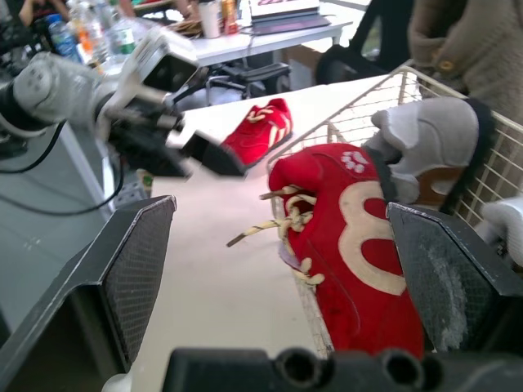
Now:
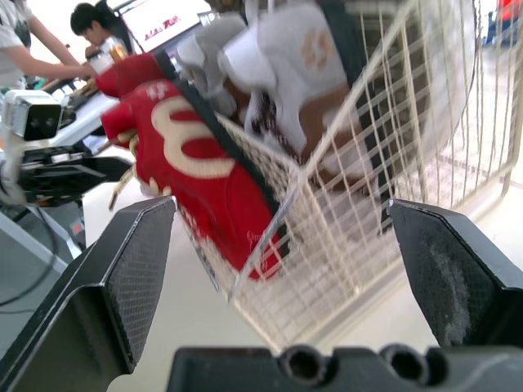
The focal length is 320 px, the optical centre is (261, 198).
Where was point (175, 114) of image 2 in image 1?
[369, 205]
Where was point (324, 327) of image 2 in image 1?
out of view
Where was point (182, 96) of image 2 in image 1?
[378, 179]
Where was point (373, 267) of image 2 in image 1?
out of view
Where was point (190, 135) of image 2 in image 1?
[376, 234]
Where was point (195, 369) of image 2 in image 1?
on the gripper
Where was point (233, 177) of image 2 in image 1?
[401, 301]
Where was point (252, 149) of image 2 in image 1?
hidden
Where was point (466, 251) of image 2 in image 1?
on the gripper
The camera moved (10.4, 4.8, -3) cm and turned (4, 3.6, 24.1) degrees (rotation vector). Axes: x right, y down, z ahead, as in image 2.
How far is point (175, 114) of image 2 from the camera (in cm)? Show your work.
In image 1: (369, 205)
Lens distortion: small
With the camera's turn undone = (369, 205) rotated by (-4, -3.6, -24.1) degrees = (346, 187)
Parallax in x = 346 − 175 = 171 px
Pixels from centre = 346 − 261 = 85 px
Depth = (focal length × move right − pixels from centre × move ahead) ÷ parallax = (320 × 10.4 − 85 × (-3)) ÷ 171 = (3328 − (-255)) ÷ 171 = 3583 ÷ 171 = 21.0 cm
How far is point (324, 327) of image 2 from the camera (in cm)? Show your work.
In image 1: out of view, so can't triangulate
Depth ≈ 23.3 cm
